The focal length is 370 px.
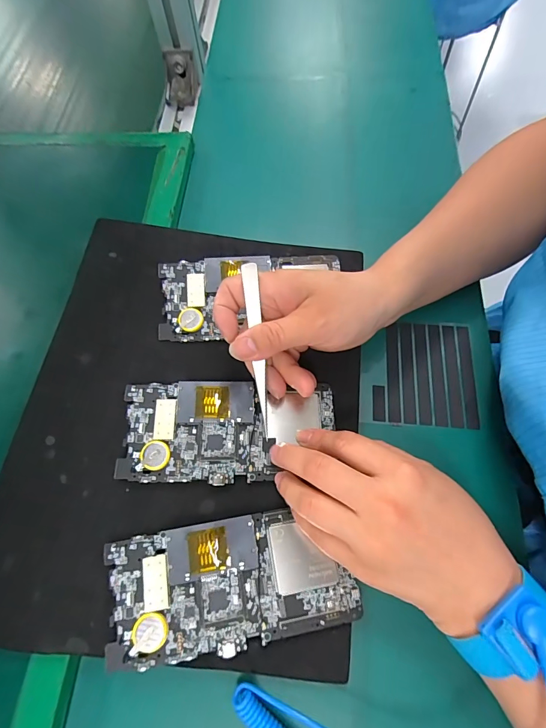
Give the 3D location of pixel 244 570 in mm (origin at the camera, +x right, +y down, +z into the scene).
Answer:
(-19, 133, 235)

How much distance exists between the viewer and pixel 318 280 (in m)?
0.241

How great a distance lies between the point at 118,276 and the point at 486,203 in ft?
1.008

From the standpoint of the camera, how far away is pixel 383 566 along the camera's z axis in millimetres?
200

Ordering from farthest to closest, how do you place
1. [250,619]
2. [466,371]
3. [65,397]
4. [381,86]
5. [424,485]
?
[381,86] → [466,371] → [65,397] → [250,619] → [424,485]

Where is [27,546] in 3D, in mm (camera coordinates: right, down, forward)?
(-159, 119, 236)

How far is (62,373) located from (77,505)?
0.100 meters

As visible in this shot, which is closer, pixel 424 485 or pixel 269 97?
pixel 424 485

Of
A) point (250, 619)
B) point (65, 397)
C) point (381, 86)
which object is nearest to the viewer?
point (250, 619)

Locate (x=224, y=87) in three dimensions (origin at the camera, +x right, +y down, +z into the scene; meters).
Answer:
(-0.062, -0.350, 0.469)

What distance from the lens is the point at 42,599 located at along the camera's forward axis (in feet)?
0.741

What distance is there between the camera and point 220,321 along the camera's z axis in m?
0.247

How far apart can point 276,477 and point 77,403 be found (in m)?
0.161

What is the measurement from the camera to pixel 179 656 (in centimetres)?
21.6

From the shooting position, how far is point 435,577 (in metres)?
0.194

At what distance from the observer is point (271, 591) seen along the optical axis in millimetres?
234

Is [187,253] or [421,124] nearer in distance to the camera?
[187,253]

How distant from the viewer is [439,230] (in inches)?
11.12

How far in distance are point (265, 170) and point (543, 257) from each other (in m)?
0.452

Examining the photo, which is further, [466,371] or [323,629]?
[466,371]

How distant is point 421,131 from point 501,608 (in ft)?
1.746

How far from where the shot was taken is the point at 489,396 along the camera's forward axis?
30.2 cm

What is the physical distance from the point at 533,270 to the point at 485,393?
0.099 meters
